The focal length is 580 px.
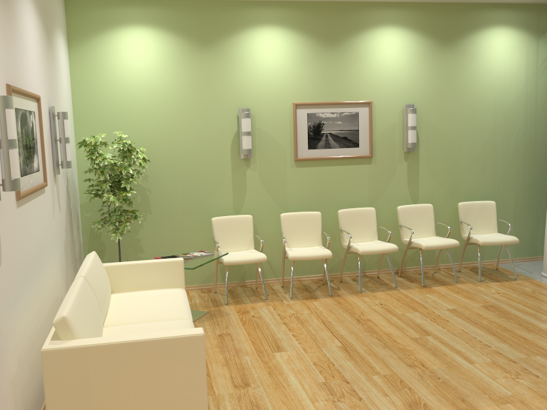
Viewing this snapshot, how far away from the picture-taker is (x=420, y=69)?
7217 mm

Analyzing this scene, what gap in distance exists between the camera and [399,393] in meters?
4.08

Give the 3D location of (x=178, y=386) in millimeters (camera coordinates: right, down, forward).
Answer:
(-532, 1019, 3250)

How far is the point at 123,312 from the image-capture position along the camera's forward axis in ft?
14.4

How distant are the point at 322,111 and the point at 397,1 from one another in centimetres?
160

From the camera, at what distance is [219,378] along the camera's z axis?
4.41 metres

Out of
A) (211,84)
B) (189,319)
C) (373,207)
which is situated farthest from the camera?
(373,207)

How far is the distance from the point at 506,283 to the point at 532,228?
1418 millimetres

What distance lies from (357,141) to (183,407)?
4600 millimetres

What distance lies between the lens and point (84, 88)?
6.42 metres

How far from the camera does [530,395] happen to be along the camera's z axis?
3994mm

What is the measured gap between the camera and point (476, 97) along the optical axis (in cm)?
742

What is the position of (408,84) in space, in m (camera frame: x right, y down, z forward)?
(1.67, -1.50, 7.21)

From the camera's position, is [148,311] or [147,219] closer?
[148,311]

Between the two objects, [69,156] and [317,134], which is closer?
[69,156]

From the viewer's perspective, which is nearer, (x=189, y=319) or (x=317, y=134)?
(x=189, y=319)

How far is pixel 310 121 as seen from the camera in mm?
7000

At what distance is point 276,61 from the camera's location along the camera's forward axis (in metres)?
6.83

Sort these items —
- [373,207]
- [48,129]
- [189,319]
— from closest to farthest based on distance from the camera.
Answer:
[189,319], [48,129], [373,207]

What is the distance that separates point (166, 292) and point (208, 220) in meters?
2.03

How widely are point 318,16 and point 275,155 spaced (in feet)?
5.62

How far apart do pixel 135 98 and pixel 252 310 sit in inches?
107

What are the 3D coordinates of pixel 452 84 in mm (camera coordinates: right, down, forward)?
(2257, -1512, 7333)
